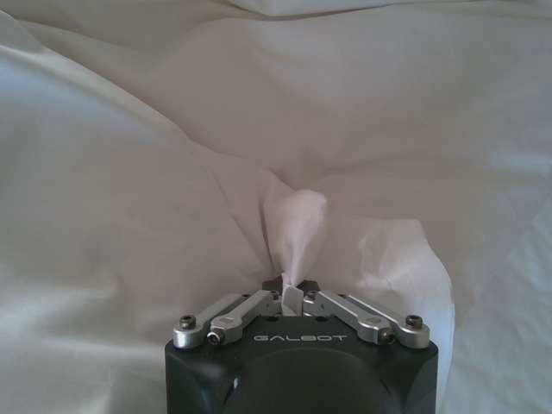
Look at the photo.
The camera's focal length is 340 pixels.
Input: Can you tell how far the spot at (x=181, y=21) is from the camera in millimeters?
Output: ~288 mm
